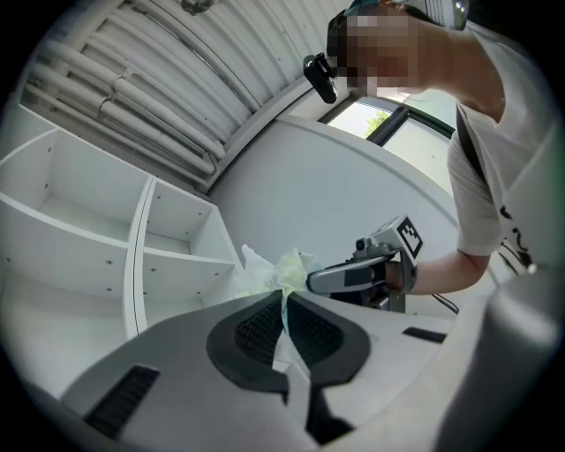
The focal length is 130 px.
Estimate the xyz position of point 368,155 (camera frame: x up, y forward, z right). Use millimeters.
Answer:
(383, 614, 479)

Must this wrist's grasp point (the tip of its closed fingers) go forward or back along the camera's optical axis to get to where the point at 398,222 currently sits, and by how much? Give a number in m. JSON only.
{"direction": "forward", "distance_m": 0.045}

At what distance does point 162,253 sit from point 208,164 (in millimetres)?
996

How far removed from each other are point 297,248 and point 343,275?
1.775 ft

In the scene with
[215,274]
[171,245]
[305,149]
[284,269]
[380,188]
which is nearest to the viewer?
[284,269]

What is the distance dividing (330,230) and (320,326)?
1.972ft

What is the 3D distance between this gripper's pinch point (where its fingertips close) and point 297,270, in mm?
24

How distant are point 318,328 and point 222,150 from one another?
4.095 feet

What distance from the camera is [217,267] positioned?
1.193 ft

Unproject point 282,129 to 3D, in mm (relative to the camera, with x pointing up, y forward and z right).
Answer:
(878, 1071, 1)

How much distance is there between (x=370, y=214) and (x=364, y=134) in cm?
96.3

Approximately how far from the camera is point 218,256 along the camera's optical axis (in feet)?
1.480

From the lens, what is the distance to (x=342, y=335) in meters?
0.044

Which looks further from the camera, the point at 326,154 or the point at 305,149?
the point at 305,149

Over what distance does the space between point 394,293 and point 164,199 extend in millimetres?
682

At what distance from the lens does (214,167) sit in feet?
3.387

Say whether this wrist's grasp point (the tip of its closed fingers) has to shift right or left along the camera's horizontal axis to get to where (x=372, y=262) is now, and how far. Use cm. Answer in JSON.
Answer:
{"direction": "right", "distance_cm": 10.3}

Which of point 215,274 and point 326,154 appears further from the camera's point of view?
point 326,154

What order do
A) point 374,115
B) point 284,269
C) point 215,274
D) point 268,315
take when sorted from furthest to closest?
point 374,115 > point 215,274 > point 284,269 > point 268,315

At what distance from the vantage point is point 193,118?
918 mm

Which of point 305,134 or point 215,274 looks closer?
point 215,274

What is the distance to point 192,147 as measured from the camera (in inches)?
43.06

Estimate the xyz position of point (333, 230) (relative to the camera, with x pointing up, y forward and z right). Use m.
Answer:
(-0.029, 0.615, 0.246)

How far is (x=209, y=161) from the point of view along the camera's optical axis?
1095 mm

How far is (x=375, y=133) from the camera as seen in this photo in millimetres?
866

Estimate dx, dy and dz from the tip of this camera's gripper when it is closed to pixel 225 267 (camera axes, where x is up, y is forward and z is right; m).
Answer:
(-0.081, 0.277, -0.183)

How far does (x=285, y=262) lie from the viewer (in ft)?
0.451
